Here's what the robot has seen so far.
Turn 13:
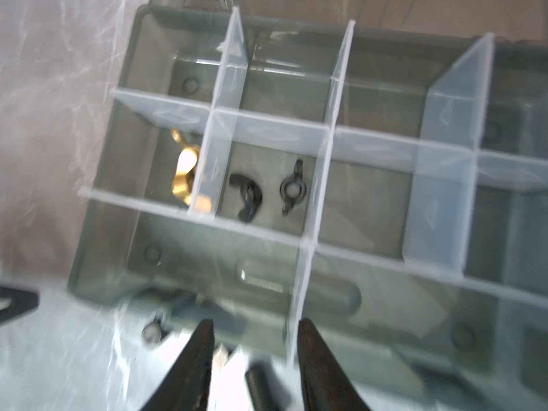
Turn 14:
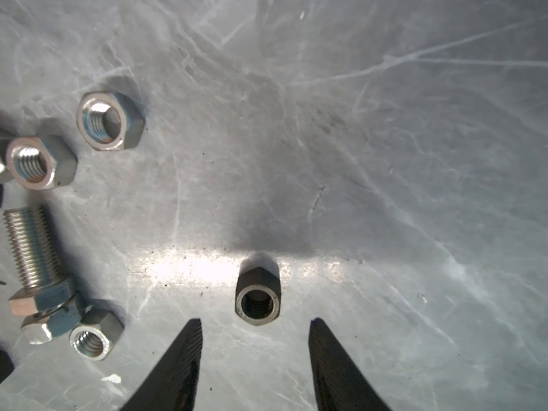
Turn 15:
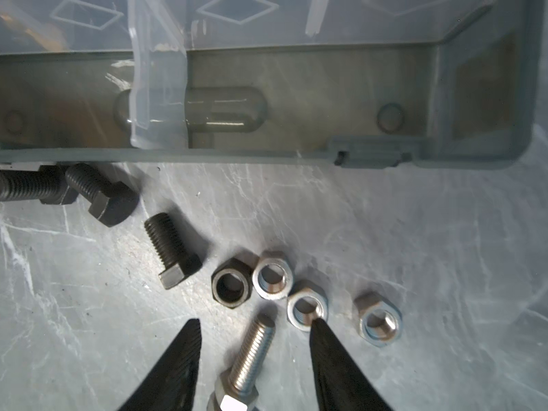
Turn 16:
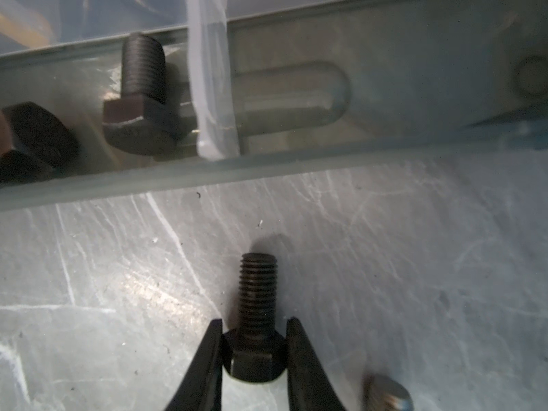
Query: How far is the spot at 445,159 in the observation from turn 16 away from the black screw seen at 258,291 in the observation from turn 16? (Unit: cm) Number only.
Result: 9.2
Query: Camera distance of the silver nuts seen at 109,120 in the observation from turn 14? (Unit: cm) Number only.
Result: 10.6
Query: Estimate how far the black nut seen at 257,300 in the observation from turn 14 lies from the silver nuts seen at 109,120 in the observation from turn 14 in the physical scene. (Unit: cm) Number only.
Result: 11.4
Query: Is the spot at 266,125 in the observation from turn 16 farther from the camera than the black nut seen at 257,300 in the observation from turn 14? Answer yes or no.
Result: no
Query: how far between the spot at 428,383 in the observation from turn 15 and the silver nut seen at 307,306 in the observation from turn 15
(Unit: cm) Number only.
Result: 8.7
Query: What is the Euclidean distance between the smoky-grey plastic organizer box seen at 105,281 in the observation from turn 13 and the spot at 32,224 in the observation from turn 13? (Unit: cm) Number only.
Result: 10.7
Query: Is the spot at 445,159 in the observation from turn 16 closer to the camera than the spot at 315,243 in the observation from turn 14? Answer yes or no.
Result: yes
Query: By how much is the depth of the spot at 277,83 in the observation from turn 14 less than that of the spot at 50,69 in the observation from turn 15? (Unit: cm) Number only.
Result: 3.1
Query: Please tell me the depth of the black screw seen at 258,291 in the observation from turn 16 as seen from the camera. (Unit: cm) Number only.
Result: 8.8
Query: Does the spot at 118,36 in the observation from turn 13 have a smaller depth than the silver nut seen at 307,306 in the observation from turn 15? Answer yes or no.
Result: no
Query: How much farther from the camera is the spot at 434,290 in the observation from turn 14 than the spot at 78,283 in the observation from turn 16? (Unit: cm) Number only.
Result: 3.2
